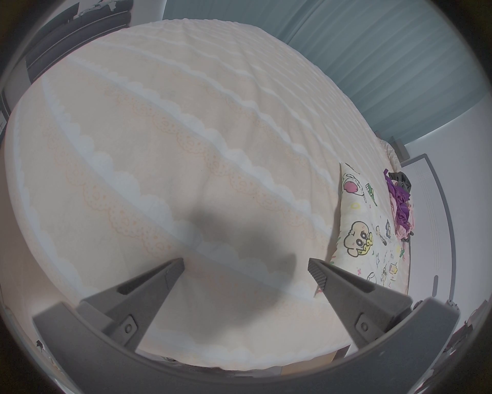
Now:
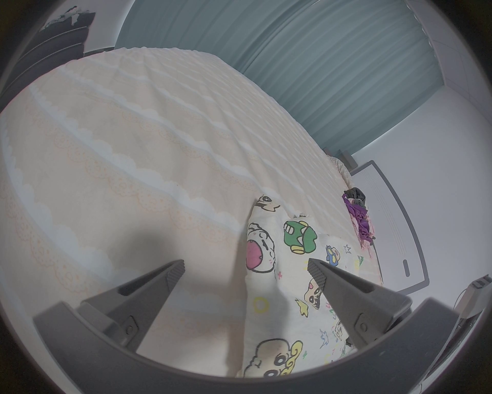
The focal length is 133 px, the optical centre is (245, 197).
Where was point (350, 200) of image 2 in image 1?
[394, 181]
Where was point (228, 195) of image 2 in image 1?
[221, 76]
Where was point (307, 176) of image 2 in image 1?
[334, 118]
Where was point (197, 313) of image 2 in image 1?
[155, 107]
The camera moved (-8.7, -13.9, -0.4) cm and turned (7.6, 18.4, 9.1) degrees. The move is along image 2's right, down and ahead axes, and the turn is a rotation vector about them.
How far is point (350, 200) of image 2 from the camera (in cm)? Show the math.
Same point in image 1: (394, 181)
Lens distortion: too large to triangulate
Depth by eye ~ 74.7 cm
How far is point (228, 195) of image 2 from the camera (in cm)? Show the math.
Same point in image 1: (221, 76)
Lens distortion: too large to triangulate
Depth by eye ~ 14.9 cm
